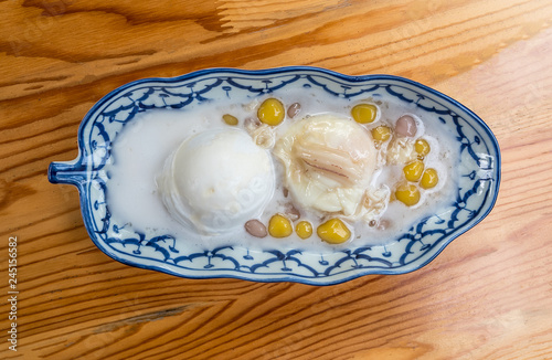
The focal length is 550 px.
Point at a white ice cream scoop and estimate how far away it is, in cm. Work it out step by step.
Location: (216, 181)
Edges: (162, 199), (272, 163)
Size in the image = sqrt((272 - 162)^2 + (199 - 163)^2) = 116 px
Physical size: about 6.1 cm
Distance = focal length * physical size / size in the image = 550 * 6.1 / 116 = 28.9 cm
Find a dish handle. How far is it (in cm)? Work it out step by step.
Location: (67, 172)
Edges: (48, 171), (86, 175)
Size in the image = sqrt((86 - 48)^2 + (175 - 171)^2) = 38 px
Physical size: about 2.0 cm
Distance = focal length * physical size / size in the image = 550 * 2.0 / 38 = 28.9 cm
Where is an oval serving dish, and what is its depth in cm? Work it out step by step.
Location: (276, 258)
Edges: (51, 176), (498, 182)
Size in the image = sqrt((498 - 51)^2 + (182 - 176)^2) = 447 px
Physical size: about 24.4 cm
Distance = focal length * physical size / size in the image = 550 * 24.4 / 447 = 30.0 cm
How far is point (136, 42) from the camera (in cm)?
31.9
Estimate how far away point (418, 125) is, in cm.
30.6
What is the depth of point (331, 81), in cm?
29.4
